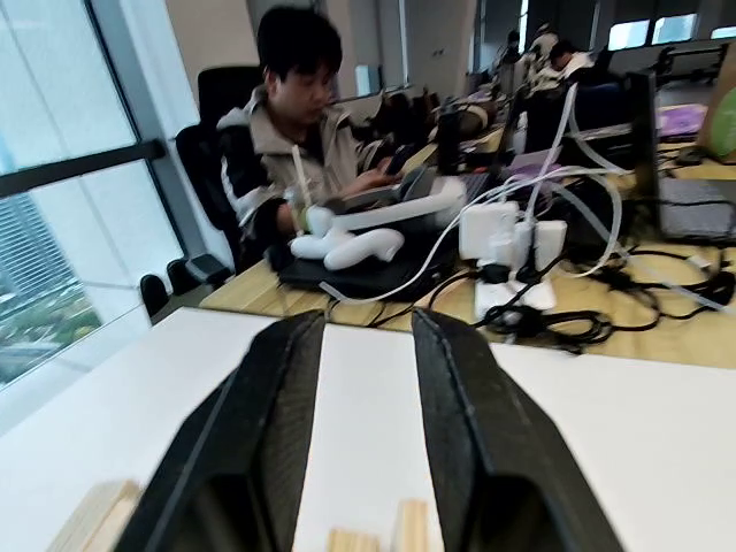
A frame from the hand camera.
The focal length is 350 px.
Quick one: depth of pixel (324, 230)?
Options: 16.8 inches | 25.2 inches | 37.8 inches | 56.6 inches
25.2 inches

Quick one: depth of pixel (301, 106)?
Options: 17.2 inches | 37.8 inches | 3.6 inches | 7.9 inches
37.8 inches

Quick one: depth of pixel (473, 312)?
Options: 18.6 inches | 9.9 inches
18.6 inches

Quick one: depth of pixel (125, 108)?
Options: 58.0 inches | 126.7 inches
58.0 inches

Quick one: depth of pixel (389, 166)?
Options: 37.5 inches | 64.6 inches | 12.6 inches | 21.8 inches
37.5 inches

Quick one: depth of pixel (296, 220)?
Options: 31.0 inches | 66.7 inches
31.0 inches

